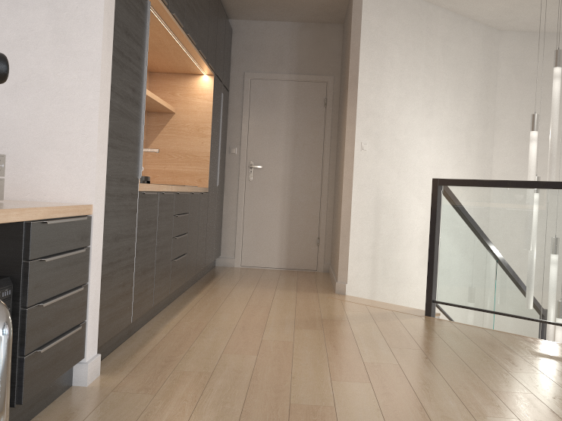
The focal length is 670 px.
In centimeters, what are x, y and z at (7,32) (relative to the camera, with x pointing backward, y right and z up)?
(-275, -113, 73)

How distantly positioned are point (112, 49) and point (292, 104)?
4489 mm

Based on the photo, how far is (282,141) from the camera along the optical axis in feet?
23.9

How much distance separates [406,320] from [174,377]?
2.17 metres

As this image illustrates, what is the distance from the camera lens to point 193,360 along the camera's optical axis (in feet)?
10.7

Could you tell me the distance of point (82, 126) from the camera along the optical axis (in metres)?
2.75

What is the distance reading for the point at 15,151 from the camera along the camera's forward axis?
9.06 ft

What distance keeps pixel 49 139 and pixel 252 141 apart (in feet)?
15.2

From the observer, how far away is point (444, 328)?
176 inches

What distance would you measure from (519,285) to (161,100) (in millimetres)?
3089

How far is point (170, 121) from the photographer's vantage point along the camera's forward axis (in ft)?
20.0

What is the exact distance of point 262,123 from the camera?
7.30 metres

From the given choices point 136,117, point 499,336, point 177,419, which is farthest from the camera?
point 499,336

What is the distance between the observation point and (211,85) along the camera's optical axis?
19.9 ft

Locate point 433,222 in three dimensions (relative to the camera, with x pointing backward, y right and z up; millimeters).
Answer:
(-4876, 1101, -84)

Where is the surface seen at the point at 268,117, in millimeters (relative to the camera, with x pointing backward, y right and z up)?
(-7296, -132, 1011)

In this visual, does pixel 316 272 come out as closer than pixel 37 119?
No

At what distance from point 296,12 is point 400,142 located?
1855 millimetres

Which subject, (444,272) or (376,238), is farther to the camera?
(376,238)

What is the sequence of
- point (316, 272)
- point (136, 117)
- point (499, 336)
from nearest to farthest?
1. point (136, 117)
2. point (499, 336)
3. point (316, 272)

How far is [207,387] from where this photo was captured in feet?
9.36

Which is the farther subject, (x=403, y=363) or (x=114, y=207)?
(x=403, y=363)

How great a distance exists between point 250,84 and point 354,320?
11.7ft
